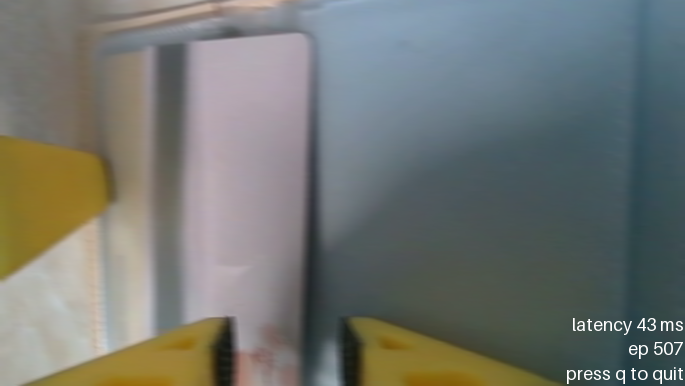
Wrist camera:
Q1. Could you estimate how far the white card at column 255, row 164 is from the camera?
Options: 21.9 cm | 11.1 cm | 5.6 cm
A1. 11.1 cm

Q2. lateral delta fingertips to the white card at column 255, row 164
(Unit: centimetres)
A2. Left by 0.7 cm.

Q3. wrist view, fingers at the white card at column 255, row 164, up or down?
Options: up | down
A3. up

